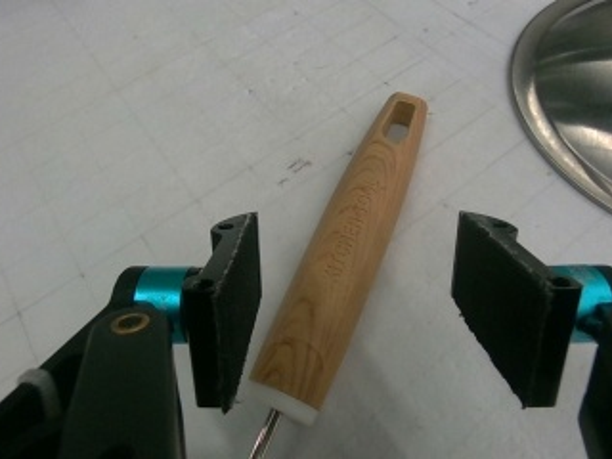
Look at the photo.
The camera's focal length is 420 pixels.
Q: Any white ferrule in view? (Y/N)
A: Y
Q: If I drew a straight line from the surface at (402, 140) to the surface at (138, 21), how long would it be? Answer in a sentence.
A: Measured point to point, the surface at (402, 140) and the surface at (138, 21) are 15.9 cm apart.
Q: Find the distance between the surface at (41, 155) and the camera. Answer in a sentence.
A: The surface at (41, 155) sits 17.9 cm from the camera.
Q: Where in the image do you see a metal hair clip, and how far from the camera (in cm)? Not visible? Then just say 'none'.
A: none
